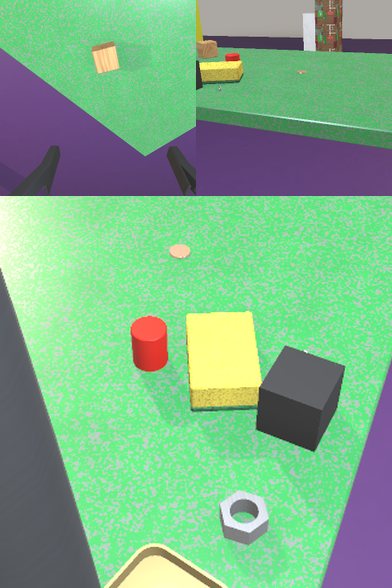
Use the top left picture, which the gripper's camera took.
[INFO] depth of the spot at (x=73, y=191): 182.8 cm
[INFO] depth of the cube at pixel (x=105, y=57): 31.6 cm
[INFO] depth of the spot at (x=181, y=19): 32.4 cm
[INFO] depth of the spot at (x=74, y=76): 39.2 cm
